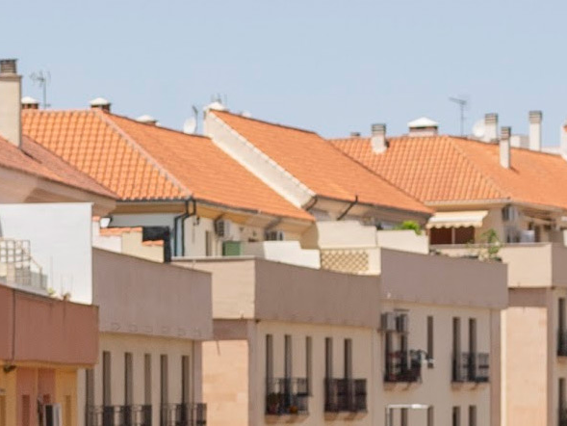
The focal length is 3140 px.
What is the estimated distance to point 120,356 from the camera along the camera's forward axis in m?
54.3

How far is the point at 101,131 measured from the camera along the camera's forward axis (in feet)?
259

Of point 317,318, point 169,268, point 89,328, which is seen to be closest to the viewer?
point 89,328

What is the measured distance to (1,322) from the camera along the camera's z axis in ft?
129

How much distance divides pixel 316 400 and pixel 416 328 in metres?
8.30

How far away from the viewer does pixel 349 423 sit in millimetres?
71863

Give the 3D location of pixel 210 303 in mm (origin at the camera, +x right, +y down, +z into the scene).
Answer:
(-1391, 1712, 59675)

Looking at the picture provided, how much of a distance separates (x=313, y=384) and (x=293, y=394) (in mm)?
1868

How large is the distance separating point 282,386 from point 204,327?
8.26 metres

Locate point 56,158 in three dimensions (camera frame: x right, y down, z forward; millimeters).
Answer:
(-4861, -1164, 67183)

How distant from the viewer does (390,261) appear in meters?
74.7

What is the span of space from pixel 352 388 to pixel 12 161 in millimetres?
14838

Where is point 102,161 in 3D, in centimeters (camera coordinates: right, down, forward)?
(-446, -127, 7737)

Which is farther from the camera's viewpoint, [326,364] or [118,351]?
[326,364]

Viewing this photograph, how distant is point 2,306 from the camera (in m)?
39.4

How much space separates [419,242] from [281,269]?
1367 cm

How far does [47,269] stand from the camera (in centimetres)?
4898

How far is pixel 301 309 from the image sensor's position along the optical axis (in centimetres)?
6806

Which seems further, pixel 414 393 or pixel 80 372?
pixel 414 393

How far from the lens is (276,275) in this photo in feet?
218

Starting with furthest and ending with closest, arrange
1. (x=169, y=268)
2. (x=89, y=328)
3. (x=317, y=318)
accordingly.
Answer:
(x=317, y=318) → (x=169, y=268) → (x=89, y=328)

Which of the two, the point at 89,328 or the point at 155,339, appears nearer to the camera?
the point at 89,328

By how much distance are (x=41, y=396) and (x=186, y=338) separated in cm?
1254
